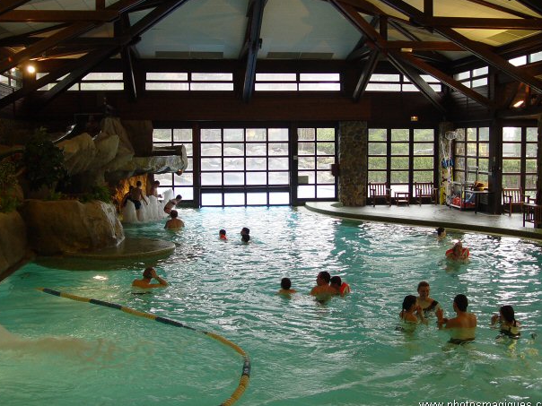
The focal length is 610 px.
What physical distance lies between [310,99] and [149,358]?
54.1 feet

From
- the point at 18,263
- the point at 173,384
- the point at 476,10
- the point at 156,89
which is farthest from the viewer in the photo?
the point at 156,89

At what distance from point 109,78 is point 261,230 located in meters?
8.81

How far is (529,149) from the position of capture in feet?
65.3

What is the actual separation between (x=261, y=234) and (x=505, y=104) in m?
8.60

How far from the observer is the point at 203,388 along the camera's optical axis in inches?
259

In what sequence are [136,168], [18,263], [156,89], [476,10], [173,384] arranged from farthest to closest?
[156,89] > [136,168] > [476,10] > [18,263] > [173,384]

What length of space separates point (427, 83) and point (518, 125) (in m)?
4.01

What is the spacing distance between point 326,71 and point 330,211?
5597 mm

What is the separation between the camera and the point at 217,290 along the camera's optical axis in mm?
10642

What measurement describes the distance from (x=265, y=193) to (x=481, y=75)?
8.75m

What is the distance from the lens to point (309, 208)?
876 inches

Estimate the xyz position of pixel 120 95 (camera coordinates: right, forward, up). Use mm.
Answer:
(-5290, 21587, 3791)

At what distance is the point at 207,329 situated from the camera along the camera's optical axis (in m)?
8.53

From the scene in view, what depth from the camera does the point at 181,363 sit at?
23.9 feet

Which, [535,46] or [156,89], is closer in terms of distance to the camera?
[535,46]

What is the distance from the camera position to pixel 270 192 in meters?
23.4

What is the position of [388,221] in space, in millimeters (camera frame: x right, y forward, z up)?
(3606, 18880, -580)

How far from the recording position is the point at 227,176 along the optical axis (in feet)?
76.1

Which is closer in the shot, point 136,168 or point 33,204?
point 33,204

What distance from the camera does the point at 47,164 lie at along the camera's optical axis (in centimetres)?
1273

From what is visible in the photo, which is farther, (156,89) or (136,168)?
(156,89)

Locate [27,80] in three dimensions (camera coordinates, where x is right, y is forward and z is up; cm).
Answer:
(-802, 2019, 405)
